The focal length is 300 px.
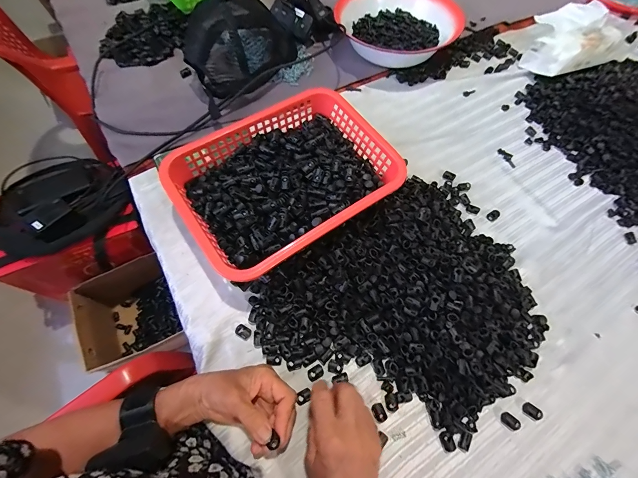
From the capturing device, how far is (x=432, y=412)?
14.28 inches

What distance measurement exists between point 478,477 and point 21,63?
0.976 meters

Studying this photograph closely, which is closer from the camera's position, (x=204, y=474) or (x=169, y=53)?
(x=204, y=474)

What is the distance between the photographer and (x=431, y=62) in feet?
2.054

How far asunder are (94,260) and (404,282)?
2.314 ft

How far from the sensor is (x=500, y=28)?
2.304 feet

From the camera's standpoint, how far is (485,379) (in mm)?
362

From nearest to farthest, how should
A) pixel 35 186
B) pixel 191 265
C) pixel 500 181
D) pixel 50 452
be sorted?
pixel 50 452 → pixel 191 265 → pixel 500 181 → pixel 35 186

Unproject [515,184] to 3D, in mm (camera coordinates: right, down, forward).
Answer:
(347, -96, 526)

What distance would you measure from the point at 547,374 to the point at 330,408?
309 mm

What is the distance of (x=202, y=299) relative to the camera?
0.412 metres

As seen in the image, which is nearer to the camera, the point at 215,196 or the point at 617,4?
the point at 215,196

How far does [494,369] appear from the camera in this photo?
37.2 cm

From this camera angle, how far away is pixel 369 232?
0.439 meters

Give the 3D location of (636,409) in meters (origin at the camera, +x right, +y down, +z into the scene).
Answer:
(0.412, 0.222, 0.387)

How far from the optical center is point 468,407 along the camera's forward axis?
364 mm

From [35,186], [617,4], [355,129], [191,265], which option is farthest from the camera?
[617,4]

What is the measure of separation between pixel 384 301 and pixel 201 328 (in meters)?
0.243

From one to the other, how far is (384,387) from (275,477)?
0.522 feet

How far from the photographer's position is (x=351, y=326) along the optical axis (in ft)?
1.290

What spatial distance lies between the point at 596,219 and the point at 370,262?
1.359ft

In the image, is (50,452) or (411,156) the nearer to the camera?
(50,452)

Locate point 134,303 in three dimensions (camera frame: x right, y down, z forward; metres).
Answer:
(-0.532, 0.187, 0.859)
